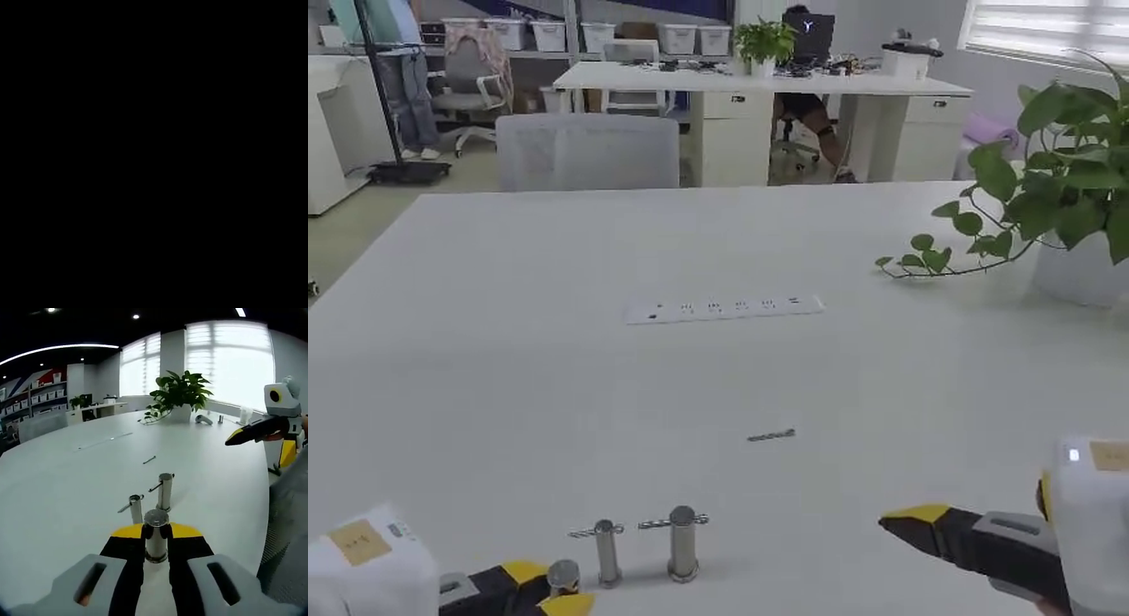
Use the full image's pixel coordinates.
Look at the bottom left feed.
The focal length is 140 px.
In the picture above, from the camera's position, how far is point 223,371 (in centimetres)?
175.4

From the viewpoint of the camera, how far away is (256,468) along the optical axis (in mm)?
336

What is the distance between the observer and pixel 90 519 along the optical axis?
191mm

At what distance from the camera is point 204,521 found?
19.1 cm

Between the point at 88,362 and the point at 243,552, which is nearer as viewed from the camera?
the point at 243,552

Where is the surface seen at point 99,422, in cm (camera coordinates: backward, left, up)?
(-89.8, 39.7, 28.7)

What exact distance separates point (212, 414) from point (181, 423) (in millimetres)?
772

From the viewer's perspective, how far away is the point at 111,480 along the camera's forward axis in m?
0.287

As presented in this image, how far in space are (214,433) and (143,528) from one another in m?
0.679

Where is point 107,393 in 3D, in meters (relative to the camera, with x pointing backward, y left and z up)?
(-4.225, 1.666, 2.457)

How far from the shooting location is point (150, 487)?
27.1cm

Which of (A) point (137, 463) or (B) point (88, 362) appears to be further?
(B) point (88, 362)

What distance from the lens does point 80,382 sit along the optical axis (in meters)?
3.918

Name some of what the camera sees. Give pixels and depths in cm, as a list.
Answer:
- upright pin (157, 525): 9.3 cm

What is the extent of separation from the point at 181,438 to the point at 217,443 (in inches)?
6.13

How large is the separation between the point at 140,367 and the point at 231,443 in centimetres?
372.5

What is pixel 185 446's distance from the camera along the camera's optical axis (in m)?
0.474

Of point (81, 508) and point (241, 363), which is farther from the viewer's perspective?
point (241, 363)
